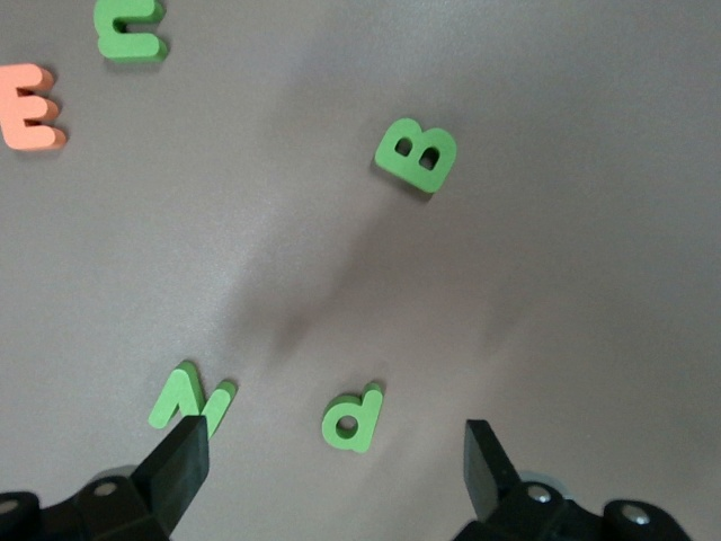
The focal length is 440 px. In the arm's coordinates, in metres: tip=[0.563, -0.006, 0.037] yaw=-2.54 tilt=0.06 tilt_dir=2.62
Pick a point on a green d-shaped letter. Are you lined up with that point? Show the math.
Green d-shaped letter: pixel (353, 418)
Going straight down, the gripper lands at: (339, 398)
Offset right in the image ~ 0.007 m
Offset up in the image ~ -0.013 m
Image right, in the arm's axes = (cos(yaw), sin(yaw)) = (cos(-2.54), sin(-2.54)) = (-0.824, -0.566)
Image up, in the arm's axes = (-sin(yaw), cos(yaw)) = (0.566, -0.824)
Move = offset right * image right + offset up * image up = 0.007 * (-0.824, -0.566) + (-0.013) * (0.566, -0.824) = (-0.013, 0.007) m
Goal = tip + move = (0.563, -0.006) + (-0.013, 0.007) = (0.550, 0.001) m
Length of the move = sqrt((-0.013)**2 + 0.007**2) = 0.015 m
Lined up (within 0.02 m)? 0.015 < 0.02, so yes
